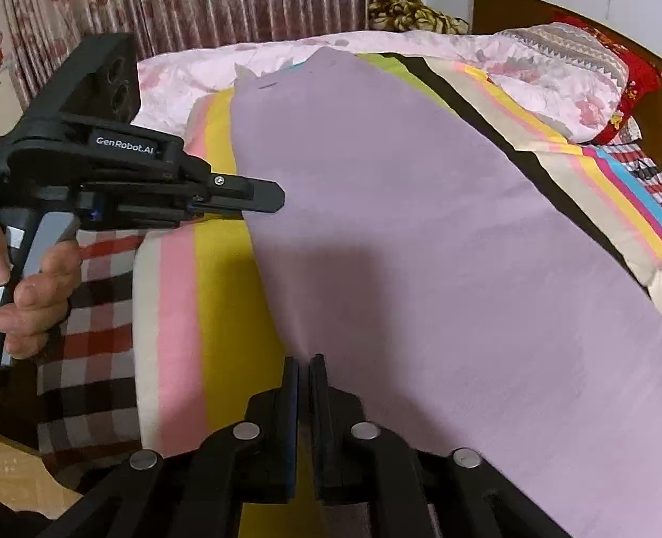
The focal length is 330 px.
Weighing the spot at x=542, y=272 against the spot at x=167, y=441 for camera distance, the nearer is the spot at x=167, y=441.
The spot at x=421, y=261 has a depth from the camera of 0.189 m.
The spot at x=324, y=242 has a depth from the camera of 0.194 m.
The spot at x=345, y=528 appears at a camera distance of 0.102 m.
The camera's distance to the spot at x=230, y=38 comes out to 1.368 m.
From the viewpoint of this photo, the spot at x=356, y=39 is 0.889 m away.
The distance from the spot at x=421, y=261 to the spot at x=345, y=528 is 0.146 m.
